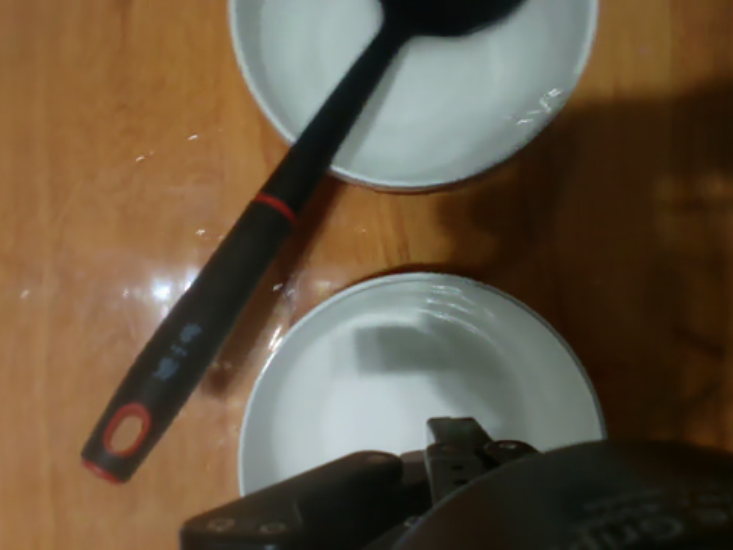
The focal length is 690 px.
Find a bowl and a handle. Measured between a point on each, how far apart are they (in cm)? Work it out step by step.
Bowl: at (422, 346), depth ≈ 40.8 cm
Handle: at (164, 376), depth ≈ 26.6 cm
Difference across the image ≈ 11.7 cm
Depth difference = 40.8 − 26.6 = 14.2 cm
Distance = √(difference across the image² + depth difference²) = √(11.7² + 14.2²) = 18.4 cm
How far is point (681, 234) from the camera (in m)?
0.427
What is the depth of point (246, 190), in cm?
41.5
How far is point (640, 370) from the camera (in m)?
0.427
